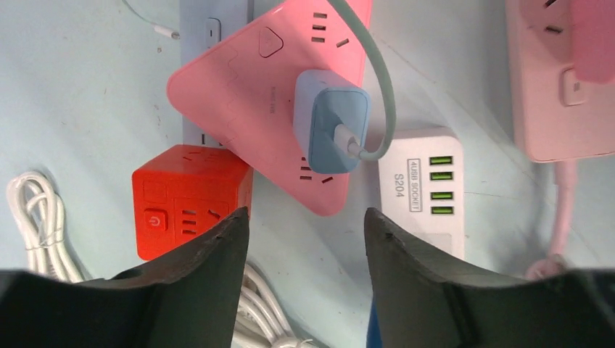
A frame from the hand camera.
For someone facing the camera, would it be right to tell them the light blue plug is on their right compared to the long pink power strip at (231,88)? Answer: no
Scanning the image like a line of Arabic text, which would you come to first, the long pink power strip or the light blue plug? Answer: the light blue plug
